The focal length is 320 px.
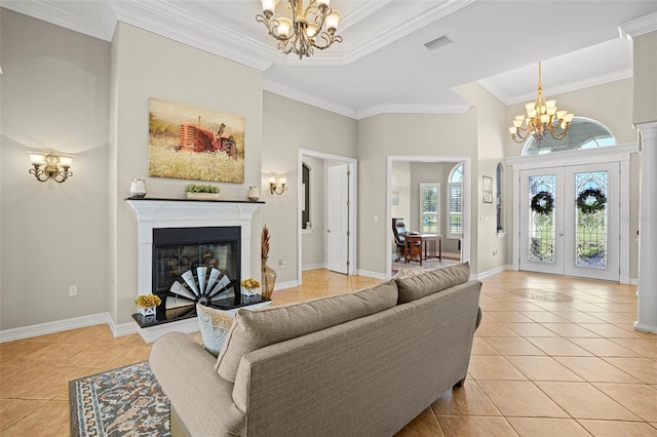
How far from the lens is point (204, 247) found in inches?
149

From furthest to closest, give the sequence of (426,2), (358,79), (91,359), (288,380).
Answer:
(358,79) → (426,2) → (91,359) → (288,380)

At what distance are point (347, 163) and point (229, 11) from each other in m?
3.66

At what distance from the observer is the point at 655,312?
3.39 meters

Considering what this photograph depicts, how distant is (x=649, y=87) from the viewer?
3.36 m

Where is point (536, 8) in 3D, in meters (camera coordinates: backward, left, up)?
(-3.26, -2.11, 2.13)

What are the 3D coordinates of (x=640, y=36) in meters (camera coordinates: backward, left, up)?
(-3.46, -3.35, 1.96)

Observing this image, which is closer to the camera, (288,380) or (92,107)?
(288,380)

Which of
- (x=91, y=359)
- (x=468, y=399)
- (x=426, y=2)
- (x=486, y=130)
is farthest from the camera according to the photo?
(x=486, y=130)

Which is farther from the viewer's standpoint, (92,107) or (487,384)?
(92,107)

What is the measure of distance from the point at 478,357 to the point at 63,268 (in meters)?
4.27

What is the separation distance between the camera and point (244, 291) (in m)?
3.99

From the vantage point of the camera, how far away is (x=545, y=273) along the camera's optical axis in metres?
6.77

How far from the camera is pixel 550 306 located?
14.6 feet

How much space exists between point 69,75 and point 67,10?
64 cm

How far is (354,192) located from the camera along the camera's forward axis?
6.59 meters

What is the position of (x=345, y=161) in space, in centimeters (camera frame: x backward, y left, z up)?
(-657, -35, 116)

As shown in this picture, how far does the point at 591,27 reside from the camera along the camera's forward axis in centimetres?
359

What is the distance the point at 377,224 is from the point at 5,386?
5.29 m

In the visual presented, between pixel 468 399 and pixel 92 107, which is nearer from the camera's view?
pixel 468 399

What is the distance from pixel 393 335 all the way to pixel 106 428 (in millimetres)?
1785

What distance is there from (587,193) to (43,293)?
859 cm

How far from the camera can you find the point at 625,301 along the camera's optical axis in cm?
467
